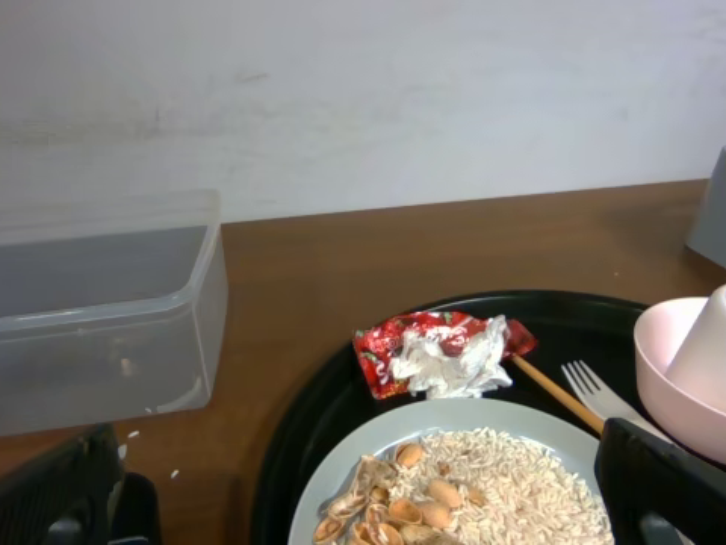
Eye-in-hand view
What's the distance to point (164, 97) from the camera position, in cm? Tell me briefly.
Seen from the camera, point (164, 97) lies at a depth of 54.9 cm.
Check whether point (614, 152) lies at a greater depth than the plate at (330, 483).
yes
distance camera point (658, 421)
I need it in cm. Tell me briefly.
The z-distance from the camera to point (658, 421) is 29.6 cm.
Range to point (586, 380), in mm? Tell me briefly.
Measured from the camera, point (586, 380) is 339 mm away.
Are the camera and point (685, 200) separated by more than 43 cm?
yes
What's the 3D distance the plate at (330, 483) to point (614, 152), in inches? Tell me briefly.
Taking depth into account, the plate at (330, 483) and point (614, 152) are 22.7 in apart.
